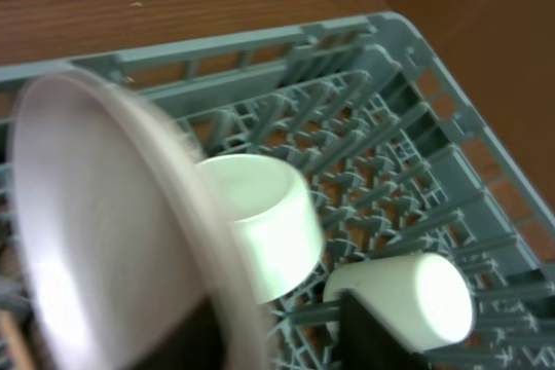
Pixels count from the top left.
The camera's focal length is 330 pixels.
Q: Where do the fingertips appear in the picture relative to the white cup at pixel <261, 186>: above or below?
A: Below.
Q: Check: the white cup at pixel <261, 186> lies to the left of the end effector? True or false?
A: True.
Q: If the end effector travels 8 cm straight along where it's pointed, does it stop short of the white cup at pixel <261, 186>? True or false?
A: True.
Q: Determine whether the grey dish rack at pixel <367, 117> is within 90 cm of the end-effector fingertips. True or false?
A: True.
